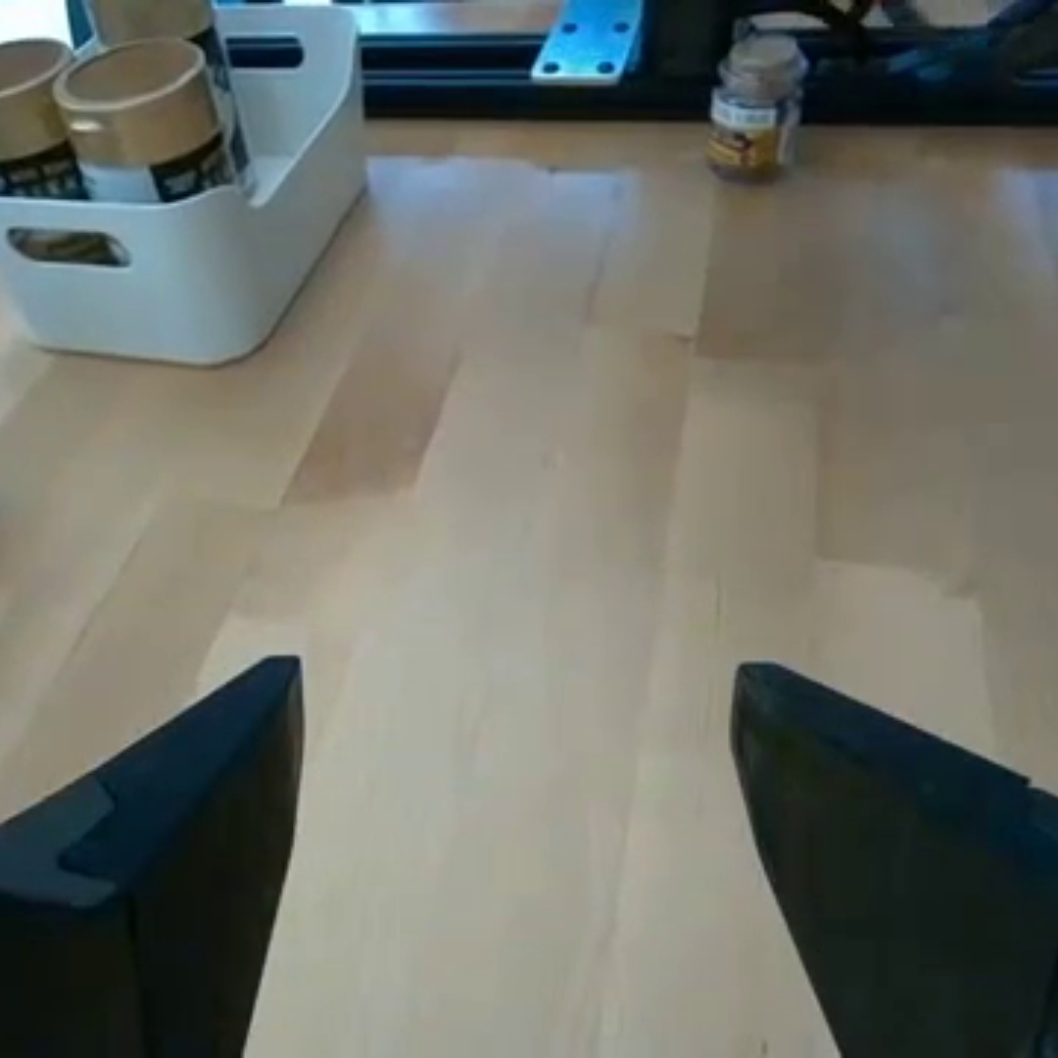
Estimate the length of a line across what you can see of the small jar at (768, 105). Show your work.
Physical size ≈ 4.0 cm
Endpoints: (713, 98), (801, 110)
Size in pixels = √((801 − 713)² + (110 − 98)²) = 89 px
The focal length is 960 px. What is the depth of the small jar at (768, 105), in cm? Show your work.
Distance from the camera = focal length × physical size ÷ size in pixels = 960 × 4.0 ÷ 89 = 43.1 cm
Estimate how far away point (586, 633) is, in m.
0.30
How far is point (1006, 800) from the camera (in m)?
0.07
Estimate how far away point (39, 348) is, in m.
0.45
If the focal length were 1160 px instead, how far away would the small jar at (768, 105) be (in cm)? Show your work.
Distance from the camera = focal length × physical size ÷ size in pixels = 1160 × 4.0 ÷ 89 = 52.1 cm
